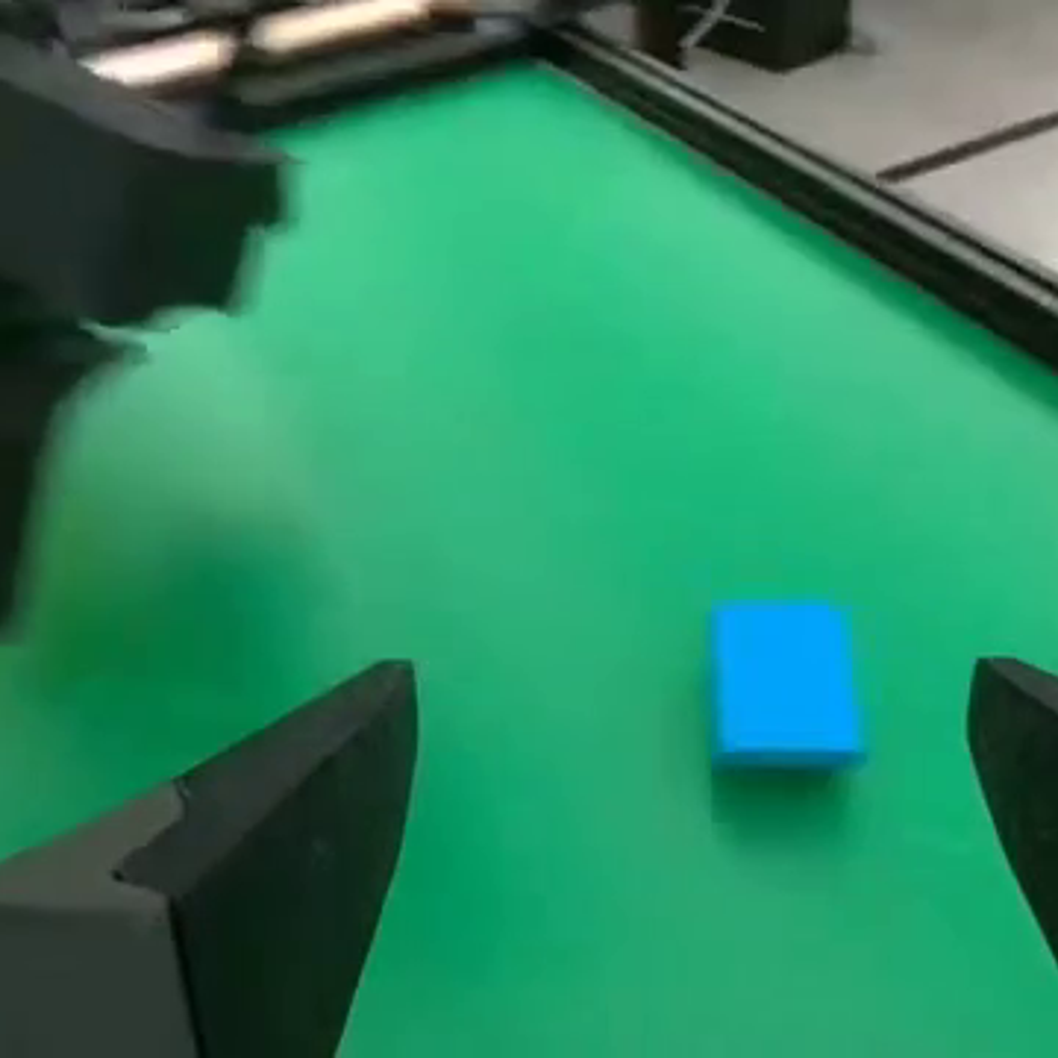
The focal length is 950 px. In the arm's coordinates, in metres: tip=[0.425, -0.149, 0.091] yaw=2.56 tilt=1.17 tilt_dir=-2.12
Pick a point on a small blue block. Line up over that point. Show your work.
Small blue block: pixel (786, 683)
Spot straight below the gripper: (699, 1016)
Gap right in the image ≈ 0.023 m
Gap up in the image ≈ 0.058 m
Image right, in the arm's axes = (cos(yaw), sin(yaw)) = (cos(2.56), sin(2.56)) = (-0.836, 0.549)
Image up, in the arm's axes = (-sin(yaw), cos(yaw)) = (-0.549, -0.836)
Move = gap right · image right + gap up · image up = 0.023 · (-0.836, 0.549) + 0.058 · (-0.549, -0.836) = (-0.051, -0.036) m
Goal = tip + move = (0.425, -0.149) + (-0.051, -0.036) = (0.374, -0.185) m
Length of the move = √((-0.051)² + (-0.036)²) = 0.062 m
Already lined up (within 0.02 m)? 0.062 ≥ 0.02, so no
